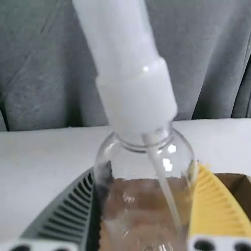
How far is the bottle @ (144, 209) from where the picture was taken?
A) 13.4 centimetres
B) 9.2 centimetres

B

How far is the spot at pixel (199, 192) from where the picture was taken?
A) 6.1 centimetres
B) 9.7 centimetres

B

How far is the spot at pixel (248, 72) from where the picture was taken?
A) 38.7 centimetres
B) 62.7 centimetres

A

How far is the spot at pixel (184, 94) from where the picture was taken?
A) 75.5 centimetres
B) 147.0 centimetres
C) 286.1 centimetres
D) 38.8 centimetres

D

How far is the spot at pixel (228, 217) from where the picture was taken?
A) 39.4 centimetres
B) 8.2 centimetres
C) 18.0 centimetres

B

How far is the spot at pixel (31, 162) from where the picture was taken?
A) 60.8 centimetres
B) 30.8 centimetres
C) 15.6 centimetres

B

